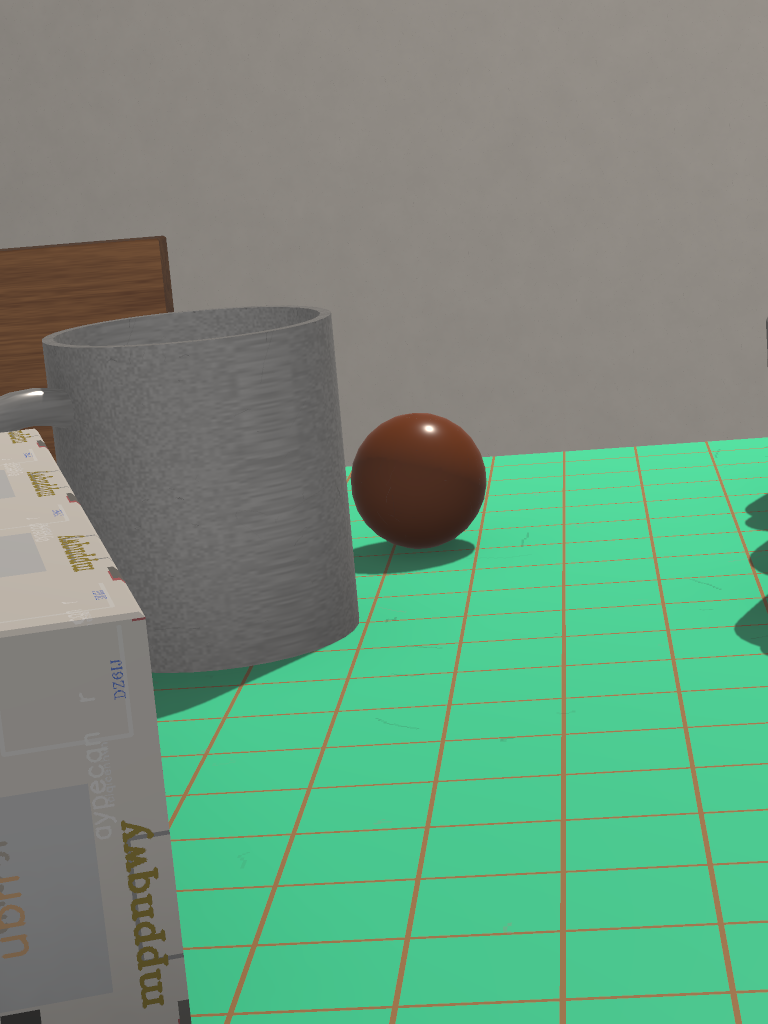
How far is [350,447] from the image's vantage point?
4.018m

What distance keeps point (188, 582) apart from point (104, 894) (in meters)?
0.219

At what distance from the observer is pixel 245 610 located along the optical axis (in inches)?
21.32

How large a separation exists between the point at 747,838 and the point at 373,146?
11.672ft

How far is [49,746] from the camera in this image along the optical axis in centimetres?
31.8

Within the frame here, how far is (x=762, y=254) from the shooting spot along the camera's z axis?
3.724m

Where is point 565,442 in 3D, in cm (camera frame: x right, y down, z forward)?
(33.9, -13.0, 389.9)

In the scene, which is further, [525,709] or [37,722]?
[525,709]

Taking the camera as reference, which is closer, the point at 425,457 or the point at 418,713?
the point at 418,713

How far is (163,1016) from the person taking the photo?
0.330 metres

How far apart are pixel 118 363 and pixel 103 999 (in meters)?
0.234

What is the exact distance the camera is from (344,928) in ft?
1.217

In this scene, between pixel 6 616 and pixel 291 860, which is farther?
pixel 291 860

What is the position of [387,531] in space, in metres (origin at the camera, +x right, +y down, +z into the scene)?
(0.001, 0.006, 0.649)

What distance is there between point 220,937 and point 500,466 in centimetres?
43.0

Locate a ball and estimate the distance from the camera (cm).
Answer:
(418, 480), 63.8 cm

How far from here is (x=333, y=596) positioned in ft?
1.833

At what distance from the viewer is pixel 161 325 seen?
59.8 centimetres
